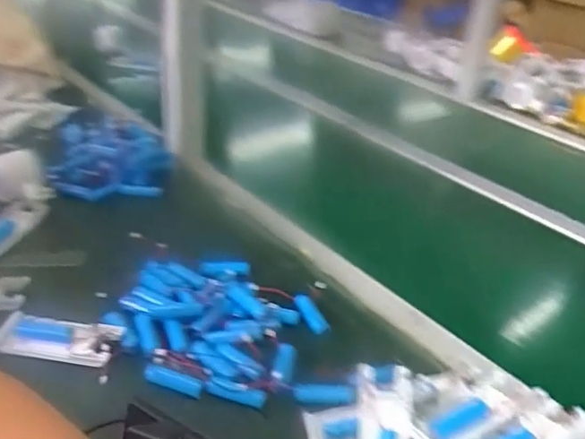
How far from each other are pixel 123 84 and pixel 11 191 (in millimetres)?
528

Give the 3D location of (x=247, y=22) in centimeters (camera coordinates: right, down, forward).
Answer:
(-13.9, -61.3, 177.6)

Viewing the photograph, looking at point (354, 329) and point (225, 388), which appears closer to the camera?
point (225, 388)

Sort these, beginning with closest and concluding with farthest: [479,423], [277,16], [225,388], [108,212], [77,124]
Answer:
1. [479,423]
2. [225,388]
3. [108,212]
4. [77,124]
5. [277,16]

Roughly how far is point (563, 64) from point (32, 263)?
3.683ft

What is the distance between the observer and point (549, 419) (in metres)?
0.409

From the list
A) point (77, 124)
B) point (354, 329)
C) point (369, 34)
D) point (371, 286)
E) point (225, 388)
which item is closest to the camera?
point (225, 388)

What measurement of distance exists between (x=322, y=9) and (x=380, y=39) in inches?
6.62

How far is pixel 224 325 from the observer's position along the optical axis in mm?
536

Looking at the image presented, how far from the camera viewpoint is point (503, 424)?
1.374 feet

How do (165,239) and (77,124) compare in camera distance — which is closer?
(165,239)

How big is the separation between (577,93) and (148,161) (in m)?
0.911

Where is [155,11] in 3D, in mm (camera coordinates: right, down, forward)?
(-521, -794, 2197)

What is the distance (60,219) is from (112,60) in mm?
592

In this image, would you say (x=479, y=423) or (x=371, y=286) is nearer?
(x=479, y=423)

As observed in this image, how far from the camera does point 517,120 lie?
1133mm

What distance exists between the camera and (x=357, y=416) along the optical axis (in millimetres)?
441

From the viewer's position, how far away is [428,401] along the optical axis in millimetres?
464

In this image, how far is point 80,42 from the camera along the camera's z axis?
1212mm

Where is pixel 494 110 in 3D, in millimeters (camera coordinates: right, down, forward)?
(420, -227, 1153)

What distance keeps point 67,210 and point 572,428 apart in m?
0.589

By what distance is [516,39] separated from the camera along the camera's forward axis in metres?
1.258

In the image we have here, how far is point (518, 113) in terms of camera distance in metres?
1.125
